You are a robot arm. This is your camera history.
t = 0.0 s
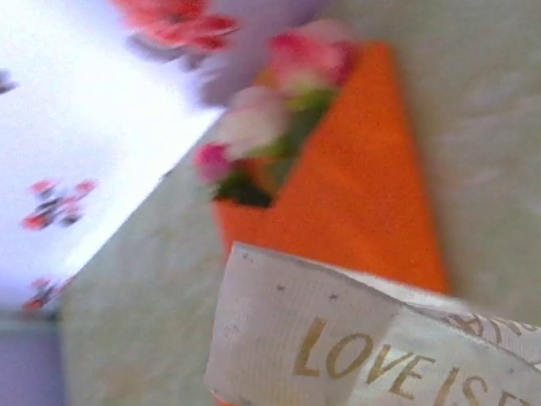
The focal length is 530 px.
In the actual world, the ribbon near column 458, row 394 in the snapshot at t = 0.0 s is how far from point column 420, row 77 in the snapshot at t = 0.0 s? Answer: 13.3 inches
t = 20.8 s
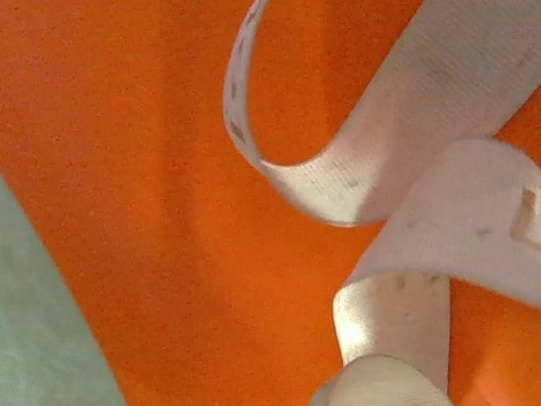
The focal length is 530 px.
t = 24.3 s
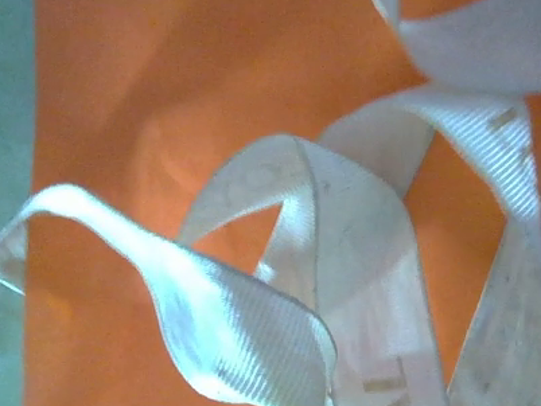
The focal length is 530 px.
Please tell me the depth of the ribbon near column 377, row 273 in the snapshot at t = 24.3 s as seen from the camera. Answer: 4.3 inches
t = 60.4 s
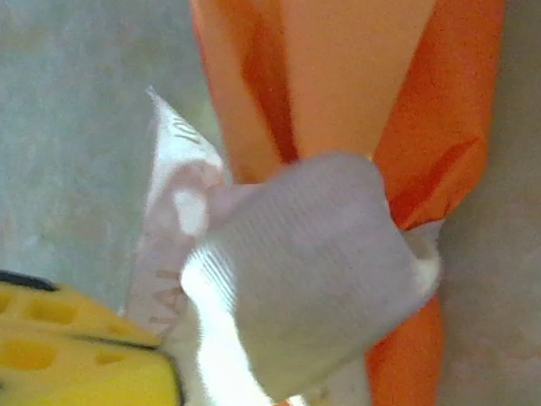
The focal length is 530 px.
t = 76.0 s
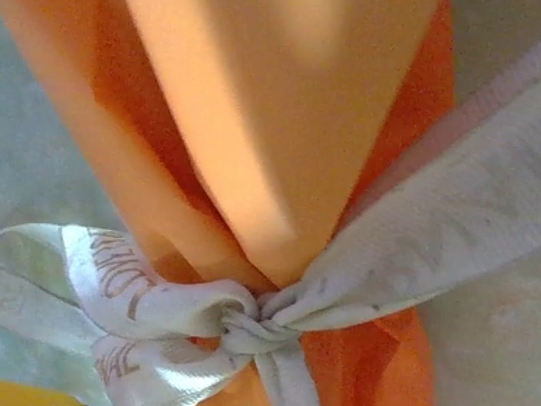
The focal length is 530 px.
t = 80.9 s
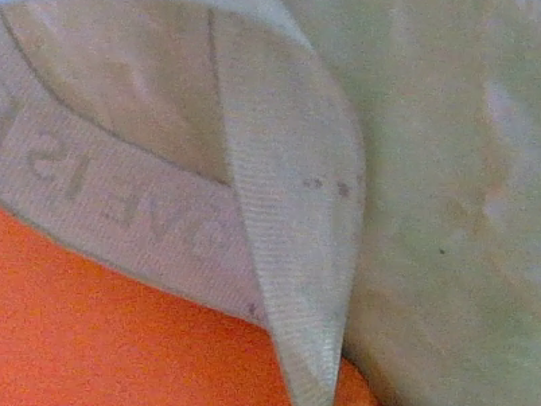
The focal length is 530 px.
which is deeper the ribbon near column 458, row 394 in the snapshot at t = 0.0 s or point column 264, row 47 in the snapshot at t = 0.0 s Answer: point column 264, row 47 in the snapshot at t = 0.0 s
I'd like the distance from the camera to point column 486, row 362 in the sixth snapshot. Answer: 3.5 inches
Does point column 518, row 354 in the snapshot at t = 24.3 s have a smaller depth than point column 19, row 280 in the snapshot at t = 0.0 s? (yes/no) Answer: yes
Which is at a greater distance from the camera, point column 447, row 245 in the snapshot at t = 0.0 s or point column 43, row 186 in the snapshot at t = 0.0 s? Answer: point column 43, row 186 in the snapshot at t = 0.0 s
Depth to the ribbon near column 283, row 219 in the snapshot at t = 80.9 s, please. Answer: 3.2 inches
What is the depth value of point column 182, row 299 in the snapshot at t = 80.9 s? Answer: 4.7 inches
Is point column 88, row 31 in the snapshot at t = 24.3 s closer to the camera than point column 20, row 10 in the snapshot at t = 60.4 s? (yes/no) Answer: yes
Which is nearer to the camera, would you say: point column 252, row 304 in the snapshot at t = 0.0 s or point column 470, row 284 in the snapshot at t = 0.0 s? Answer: point column 252, row 304 in the snapshot at t = 0.0 s
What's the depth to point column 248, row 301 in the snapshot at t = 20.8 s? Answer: 5.6 inches
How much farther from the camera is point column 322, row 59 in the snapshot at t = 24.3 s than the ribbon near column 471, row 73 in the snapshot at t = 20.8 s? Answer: 1.5 inches
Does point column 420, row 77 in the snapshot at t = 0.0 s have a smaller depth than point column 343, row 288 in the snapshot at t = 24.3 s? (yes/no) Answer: no
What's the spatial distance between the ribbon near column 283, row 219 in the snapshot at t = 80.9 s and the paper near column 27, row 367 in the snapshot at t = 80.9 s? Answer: 2.6 inches
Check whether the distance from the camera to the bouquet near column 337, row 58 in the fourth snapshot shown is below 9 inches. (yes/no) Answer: yes
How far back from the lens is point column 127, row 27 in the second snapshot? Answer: 5.7 inches
